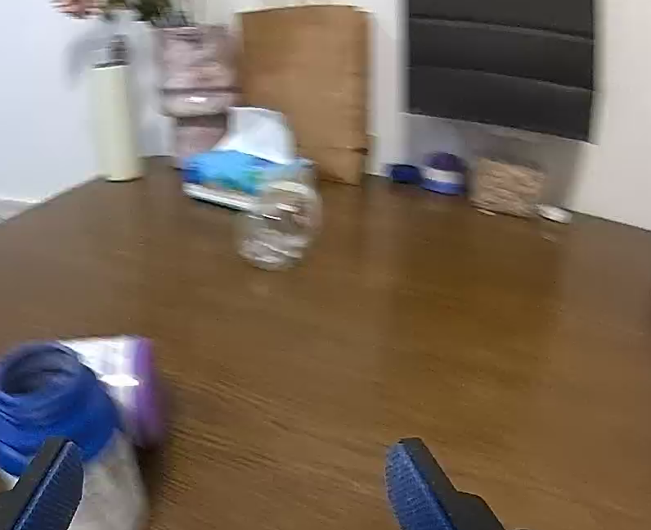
**Question:** hey which is further back, the surface at 570,5 or the surface at 374,170
**Answer:** surface at 374,170

**Question:** What depth would a depth sensor at the camera report for the surface at 320,141 in mm? A rough figure will do. Leave out the unit.
**Answer:** 724

**Question:** how far is it the surface at 415,254 to the surface at 425,269
(in mm) A rough figure will do. Leave out the unit.
**Answer:** 33

**Question:** From this vantage point, how far off is the surface at 452,263 in mm? A rough figure will do. Leave out the unit.
**Answer:** 503

